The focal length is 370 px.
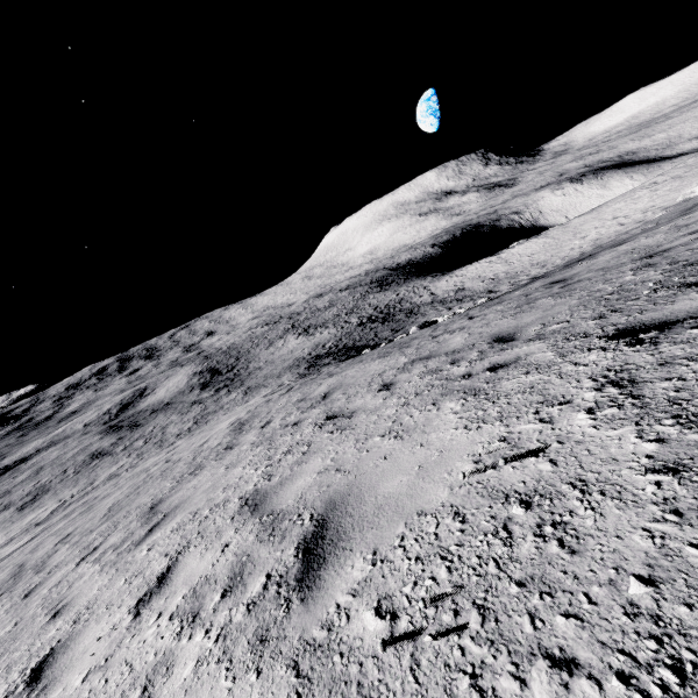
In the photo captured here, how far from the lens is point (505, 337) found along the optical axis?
5.42 meters

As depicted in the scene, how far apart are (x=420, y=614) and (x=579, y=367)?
241 centimetres

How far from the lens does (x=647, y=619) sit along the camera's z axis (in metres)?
1.11

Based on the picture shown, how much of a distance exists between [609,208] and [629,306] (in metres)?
49.3

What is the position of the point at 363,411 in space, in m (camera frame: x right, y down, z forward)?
(0.21, 0.93, 5.46)

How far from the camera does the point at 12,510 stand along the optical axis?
32542 millimetres

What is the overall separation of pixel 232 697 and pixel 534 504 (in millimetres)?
1667

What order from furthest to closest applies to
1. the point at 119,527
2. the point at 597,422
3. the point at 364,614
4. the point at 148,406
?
1. the point at 148,406
2. the point at 119,527
3. the point at 597,422
4. the point at 364,614

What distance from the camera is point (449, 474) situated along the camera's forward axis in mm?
2516

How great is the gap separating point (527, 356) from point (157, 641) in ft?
13.4

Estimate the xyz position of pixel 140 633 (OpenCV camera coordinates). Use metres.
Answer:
(-1.58, 2.15, 2.74)

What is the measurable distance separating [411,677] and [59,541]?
37.1ft

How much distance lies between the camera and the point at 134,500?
28.8 ft

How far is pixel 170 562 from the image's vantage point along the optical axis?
377cm

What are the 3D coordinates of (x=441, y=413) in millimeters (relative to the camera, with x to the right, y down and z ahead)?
(926, 657, 3757)

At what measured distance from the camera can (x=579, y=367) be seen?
3087mm

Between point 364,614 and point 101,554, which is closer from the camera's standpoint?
point 364,614

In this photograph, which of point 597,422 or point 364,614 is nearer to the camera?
point 364,614

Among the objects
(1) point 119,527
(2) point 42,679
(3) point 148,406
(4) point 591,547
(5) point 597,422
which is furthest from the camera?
(3) point 148,406

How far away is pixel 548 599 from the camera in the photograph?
1324mm

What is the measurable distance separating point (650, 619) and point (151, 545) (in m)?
5.27

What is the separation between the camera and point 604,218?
40.6m

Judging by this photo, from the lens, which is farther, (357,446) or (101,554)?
(101,554)
